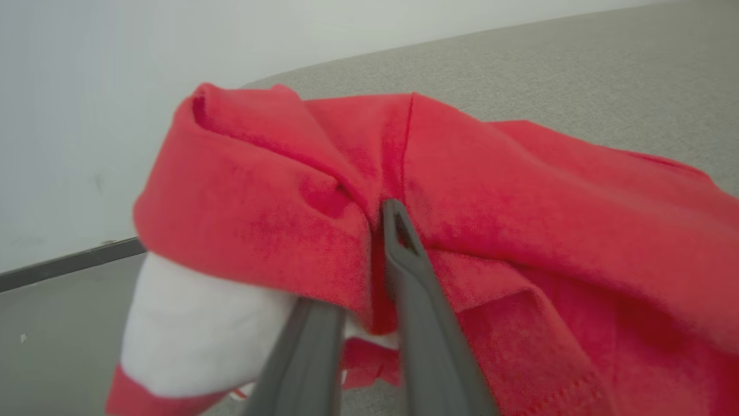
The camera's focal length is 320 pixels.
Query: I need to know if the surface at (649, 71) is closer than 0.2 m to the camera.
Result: No.
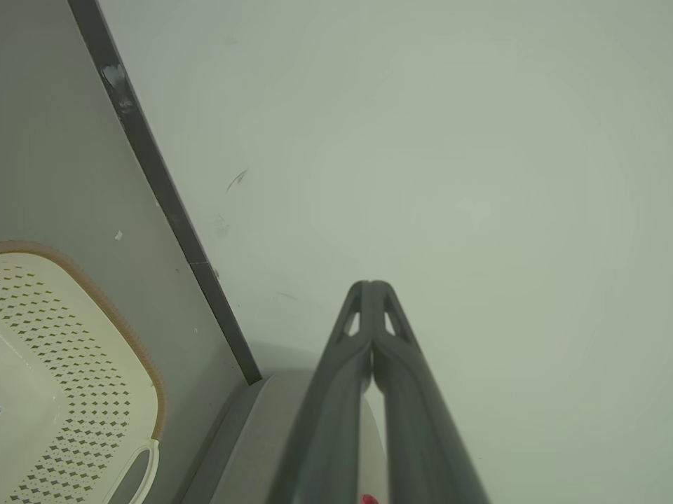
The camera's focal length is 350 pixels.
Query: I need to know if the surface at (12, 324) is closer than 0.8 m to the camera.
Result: Yes.
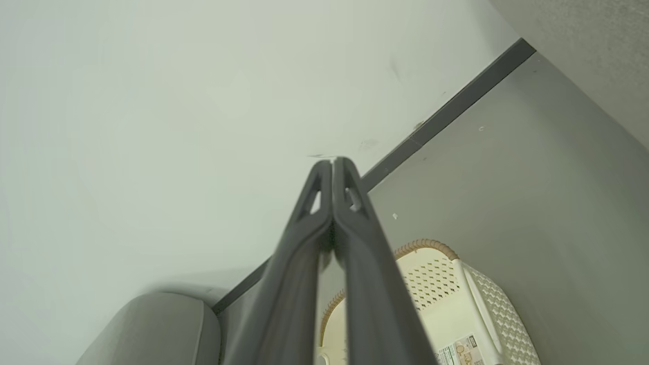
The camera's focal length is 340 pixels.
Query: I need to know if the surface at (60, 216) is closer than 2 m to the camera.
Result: Yes.
